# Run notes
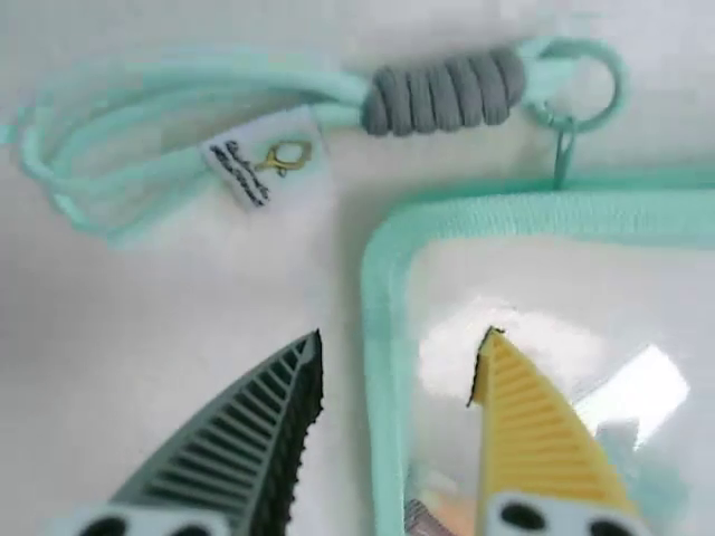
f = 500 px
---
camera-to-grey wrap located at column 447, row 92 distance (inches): 5.3
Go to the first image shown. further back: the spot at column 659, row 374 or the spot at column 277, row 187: spot at column 659, row 374
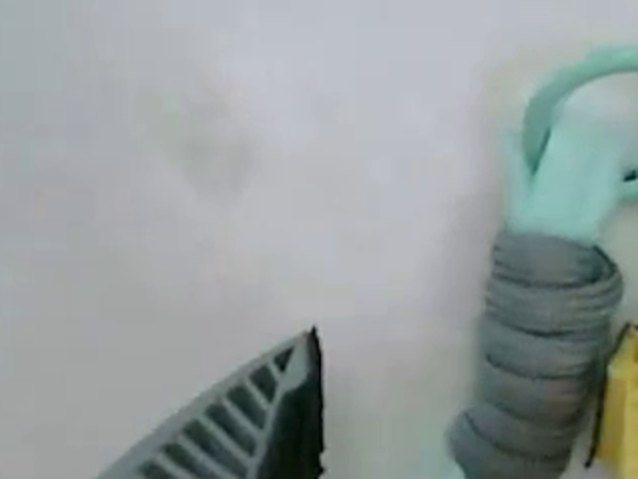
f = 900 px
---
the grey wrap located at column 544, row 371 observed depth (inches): 4.3
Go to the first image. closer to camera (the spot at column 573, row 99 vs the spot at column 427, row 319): spot at column 573, row 99
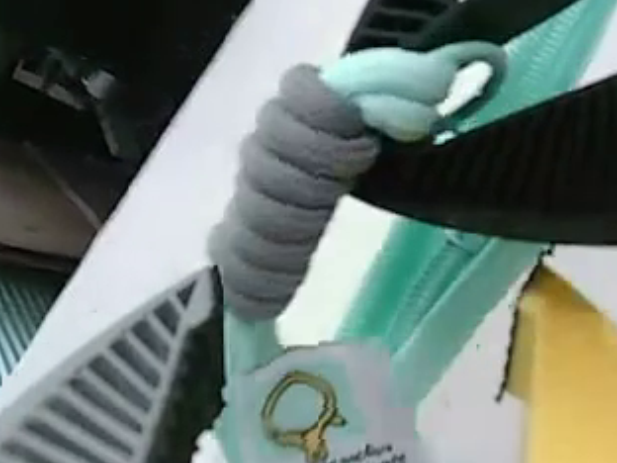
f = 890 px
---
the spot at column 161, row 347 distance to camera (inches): 4.4
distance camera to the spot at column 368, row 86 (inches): 5.3
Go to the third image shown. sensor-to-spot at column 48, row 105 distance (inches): 59.3
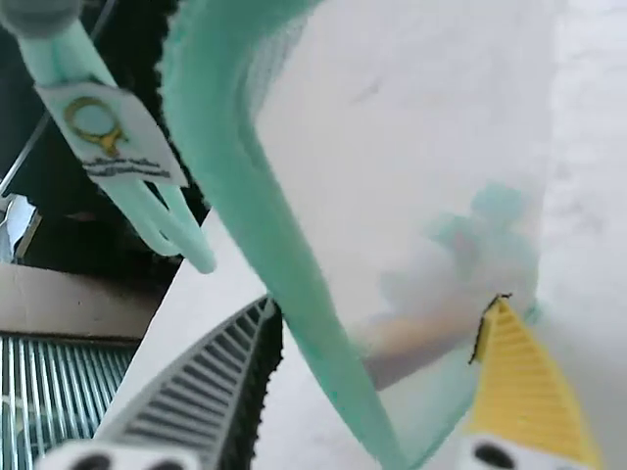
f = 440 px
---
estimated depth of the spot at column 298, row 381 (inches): 13.0
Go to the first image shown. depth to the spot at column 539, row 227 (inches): 5.9
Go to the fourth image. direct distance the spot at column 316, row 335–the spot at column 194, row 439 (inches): 1.5
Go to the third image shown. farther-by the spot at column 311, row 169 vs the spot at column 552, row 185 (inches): 0.8
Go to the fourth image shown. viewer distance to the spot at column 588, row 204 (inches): 9.3
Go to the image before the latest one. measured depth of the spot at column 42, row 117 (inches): 58.7
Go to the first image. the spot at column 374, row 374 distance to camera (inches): 6.7
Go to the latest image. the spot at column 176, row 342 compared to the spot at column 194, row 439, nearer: spot at column 194, row 439
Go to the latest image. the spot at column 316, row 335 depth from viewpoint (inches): 4.3
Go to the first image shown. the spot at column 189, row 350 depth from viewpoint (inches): 6.5
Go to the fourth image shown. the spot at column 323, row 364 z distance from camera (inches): 4.5
